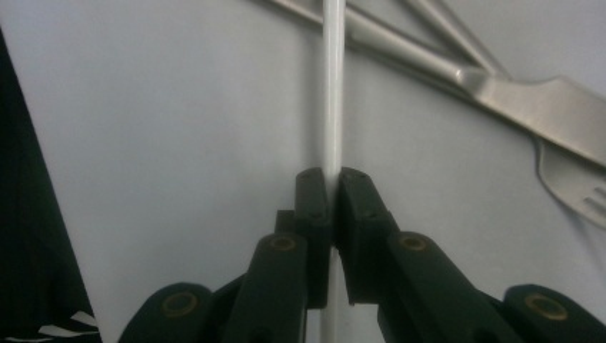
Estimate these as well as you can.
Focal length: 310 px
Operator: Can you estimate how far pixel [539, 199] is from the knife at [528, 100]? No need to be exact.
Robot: 4 centimetres
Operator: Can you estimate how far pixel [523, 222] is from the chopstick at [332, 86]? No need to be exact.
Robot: 9 centimetres
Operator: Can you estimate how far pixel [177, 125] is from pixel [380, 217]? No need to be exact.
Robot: 8 centimetres
